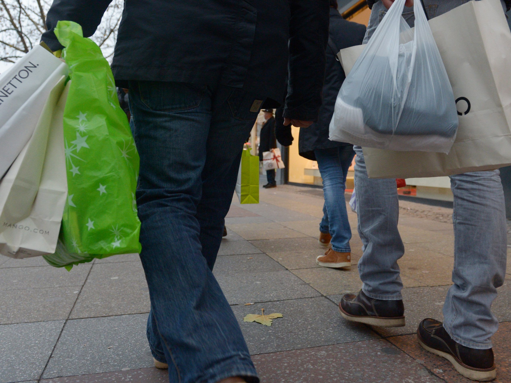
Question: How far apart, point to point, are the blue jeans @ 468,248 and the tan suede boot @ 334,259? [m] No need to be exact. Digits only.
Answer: 1.4

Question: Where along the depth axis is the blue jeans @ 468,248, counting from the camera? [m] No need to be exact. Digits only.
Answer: 2.5

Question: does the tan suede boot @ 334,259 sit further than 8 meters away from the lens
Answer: Nope

